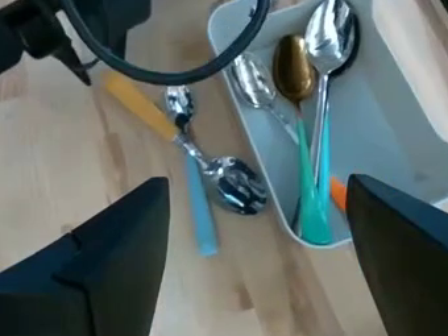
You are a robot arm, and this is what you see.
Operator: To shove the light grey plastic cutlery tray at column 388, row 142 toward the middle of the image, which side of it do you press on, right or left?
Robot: Right
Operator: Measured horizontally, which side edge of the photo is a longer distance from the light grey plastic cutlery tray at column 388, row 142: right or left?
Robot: Left
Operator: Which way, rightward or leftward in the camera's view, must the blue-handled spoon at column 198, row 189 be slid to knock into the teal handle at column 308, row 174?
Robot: Rightward
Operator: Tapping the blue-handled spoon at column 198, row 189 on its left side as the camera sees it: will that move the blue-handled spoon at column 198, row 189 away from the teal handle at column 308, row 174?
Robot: No
